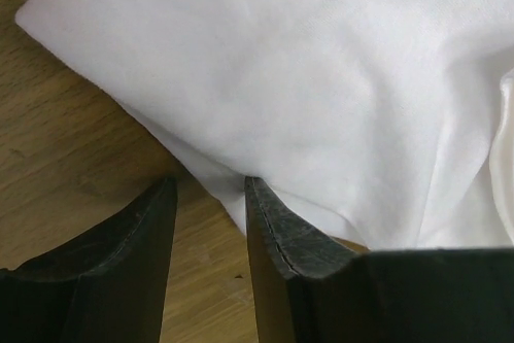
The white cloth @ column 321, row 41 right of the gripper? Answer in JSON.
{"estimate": true}
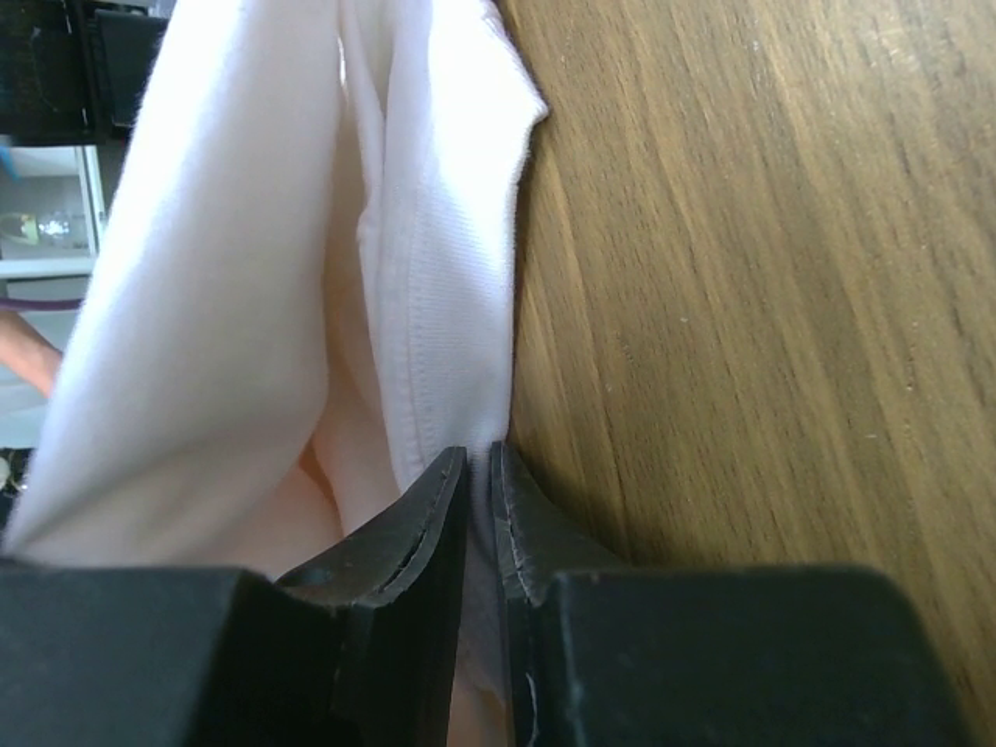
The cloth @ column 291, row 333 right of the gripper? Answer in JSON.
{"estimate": false}
